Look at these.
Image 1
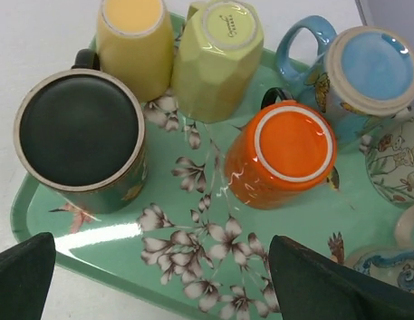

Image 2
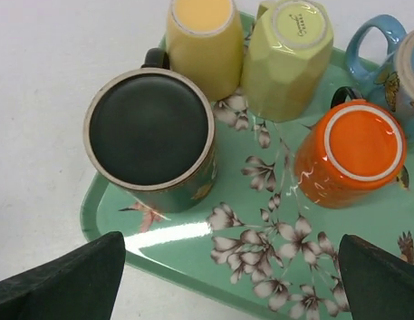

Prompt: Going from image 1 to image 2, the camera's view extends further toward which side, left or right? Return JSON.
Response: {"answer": "left"}

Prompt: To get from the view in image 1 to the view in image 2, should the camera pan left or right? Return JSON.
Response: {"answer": "left"}

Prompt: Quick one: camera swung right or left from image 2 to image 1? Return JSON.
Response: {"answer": "right"}

